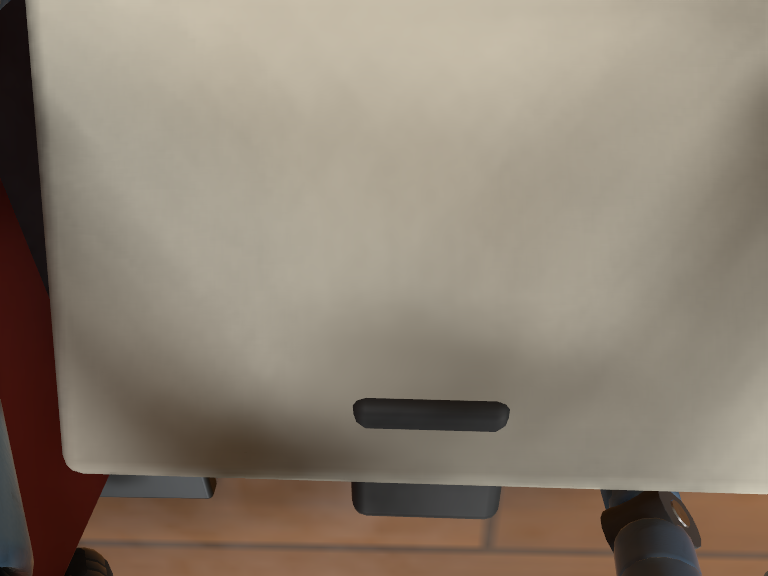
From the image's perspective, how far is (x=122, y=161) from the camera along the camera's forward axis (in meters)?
0.104

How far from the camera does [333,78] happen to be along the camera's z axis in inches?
3.97

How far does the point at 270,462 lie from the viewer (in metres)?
0.113

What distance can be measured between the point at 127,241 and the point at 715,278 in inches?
3.72

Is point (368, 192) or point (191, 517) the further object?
point (191, 517)

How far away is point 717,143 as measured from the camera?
0.331ft

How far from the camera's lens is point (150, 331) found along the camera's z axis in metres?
0.109

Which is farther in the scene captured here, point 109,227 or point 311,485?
point 311,485

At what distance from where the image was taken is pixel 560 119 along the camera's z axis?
0.101 metres

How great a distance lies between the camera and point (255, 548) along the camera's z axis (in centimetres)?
26.7

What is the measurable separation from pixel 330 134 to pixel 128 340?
4.8 centimetres

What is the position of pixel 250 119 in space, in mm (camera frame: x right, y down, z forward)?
(-21, -26, 102)

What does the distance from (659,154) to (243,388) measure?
7.6cm

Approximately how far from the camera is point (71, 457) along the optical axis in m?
0.114

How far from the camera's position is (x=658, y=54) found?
0.324ft

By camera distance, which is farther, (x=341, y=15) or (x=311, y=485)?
(x=311, y=485)

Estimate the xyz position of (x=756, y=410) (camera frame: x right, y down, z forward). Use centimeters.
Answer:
(6.1, 2.0, 10.9)

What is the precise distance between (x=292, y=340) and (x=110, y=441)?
1.45 inches

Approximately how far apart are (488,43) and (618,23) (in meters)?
0.019

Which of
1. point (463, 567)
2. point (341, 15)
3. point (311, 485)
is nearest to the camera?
point (341, 15)

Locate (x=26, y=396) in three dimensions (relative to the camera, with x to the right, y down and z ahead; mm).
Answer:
(-94, 28, 173)

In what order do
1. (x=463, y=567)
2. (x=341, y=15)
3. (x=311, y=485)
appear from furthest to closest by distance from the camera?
(x=463, y=567)
(x=311, y=485)
(x=341, y=15)

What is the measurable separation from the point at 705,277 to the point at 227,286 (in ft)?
0.252
